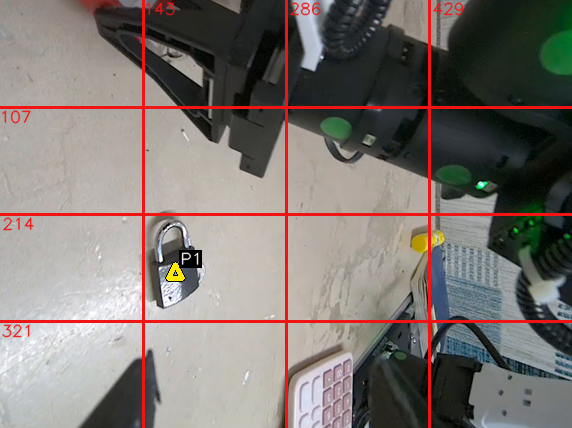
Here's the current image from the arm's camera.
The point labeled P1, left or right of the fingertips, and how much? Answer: 2.2in to the left.
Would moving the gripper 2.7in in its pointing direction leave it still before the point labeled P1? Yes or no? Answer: Yes.
